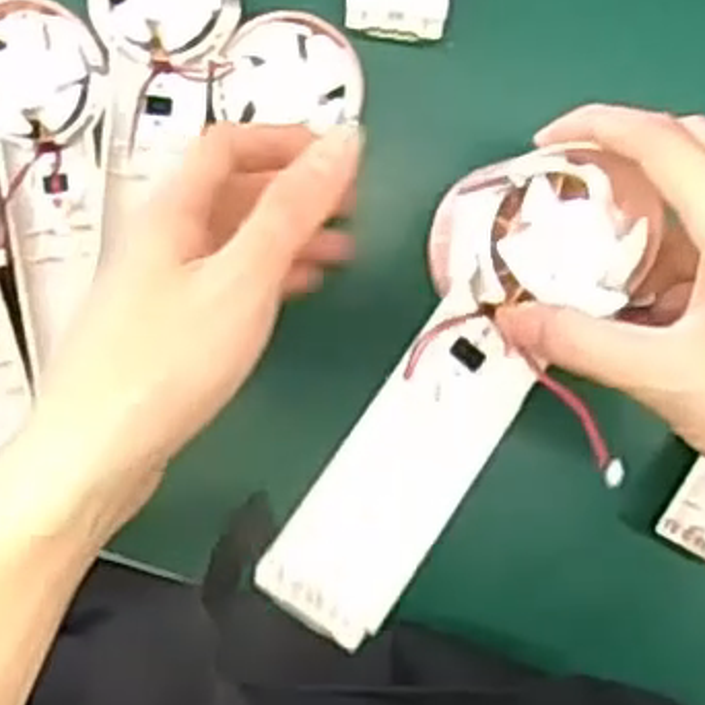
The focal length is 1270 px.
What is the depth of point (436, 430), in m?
0.392
